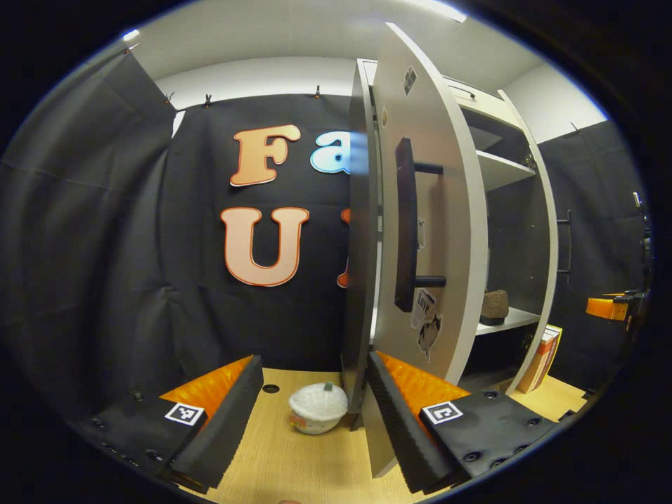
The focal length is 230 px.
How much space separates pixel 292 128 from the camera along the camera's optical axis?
2.761 feet

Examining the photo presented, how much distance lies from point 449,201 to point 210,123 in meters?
1.187

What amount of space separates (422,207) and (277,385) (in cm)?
79.5

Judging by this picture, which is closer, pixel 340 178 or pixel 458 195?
pixel 458 195

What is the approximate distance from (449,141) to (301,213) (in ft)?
2.351

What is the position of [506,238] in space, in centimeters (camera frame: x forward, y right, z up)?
(61.8, 59.8, 5.5)

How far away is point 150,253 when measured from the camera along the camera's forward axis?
0.637 metres

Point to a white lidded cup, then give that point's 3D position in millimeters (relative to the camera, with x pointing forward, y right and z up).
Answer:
(319,408), at (374, -25, -384)

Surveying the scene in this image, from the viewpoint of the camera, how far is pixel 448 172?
0.159m

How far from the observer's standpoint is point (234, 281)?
82.0cm

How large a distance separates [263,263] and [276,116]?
0.782 meters

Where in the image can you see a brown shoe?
[493, 306]

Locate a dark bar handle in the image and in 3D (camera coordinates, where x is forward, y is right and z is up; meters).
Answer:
(404, 223), at (0.174, 0.055, 0.025)

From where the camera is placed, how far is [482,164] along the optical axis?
501 mm

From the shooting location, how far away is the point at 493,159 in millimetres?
456

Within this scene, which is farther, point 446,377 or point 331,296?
point 331,296

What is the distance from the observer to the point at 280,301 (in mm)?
834

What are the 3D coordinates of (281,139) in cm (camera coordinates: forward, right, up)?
(83.4, -22.2, 55.0)

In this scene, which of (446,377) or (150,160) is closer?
(446,377)

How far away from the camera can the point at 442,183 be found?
17.3 cm

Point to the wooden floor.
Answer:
(293, 464)
